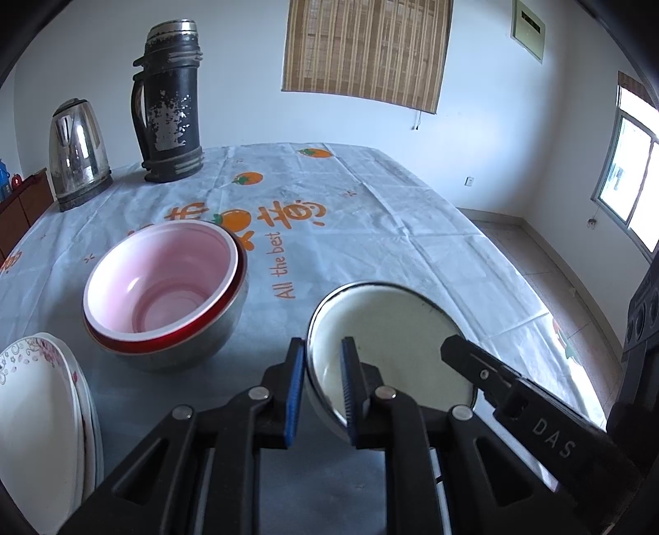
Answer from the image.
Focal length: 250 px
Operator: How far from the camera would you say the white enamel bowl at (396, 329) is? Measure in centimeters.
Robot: 16.1 centimeters
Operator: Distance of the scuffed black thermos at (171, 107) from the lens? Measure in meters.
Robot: 0.305 meters
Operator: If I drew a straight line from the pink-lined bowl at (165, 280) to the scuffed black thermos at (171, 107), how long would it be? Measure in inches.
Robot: 13.9 inches
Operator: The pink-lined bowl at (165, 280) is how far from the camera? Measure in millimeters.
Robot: 185 millimeters
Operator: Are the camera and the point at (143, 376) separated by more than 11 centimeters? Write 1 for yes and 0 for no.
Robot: 1
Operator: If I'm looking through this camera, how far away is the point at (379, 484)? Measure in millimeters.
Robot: 115 millimeters
